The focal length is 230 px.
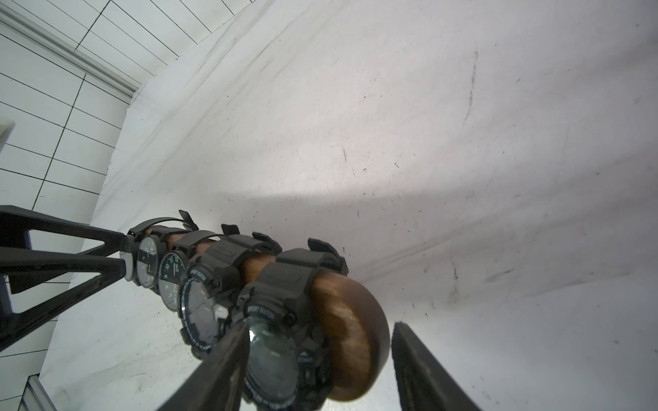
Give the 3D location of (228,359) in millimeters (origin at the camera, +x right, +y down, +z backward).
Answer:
(-29, 45, -72)

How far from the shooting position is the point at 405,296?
0.536 feet

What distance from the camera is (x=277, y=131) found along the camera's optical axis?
0.926 ft

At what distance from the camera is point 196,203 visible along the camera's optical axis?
34.3cm

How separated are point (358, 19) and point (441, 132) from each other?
0.554 ft

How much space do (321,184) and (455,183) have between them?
0.11 meters

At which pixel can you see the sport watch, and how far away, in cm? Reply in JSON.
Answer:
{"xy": [273, 359], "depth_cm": 9.6}

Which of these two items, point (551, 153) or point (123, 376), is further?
point (123, 376)

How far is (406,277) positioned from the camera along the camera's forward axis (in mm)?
166

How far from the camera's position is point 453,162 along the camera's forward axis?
167 mm

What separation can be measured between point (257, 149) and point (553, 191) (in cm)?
27.5

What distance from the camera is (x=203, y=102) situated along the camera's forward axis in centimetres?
41.5

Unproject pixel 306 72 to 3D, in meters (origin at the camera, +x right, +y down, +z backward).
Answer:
(-0.016, -0.151, -0.280)

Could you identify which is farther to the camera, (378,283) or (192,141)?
(192,141)

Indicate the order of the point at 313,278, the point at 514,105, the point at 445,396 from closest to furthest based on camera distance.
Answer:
1. the point at 445,396
2. the point at 313,278
3. the point at 514,105

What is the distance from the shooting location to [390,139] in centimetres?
19.8

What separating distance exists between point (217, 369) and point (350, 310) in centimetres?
5.0

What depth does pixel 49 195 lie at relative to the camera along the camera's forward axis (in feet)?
1.89
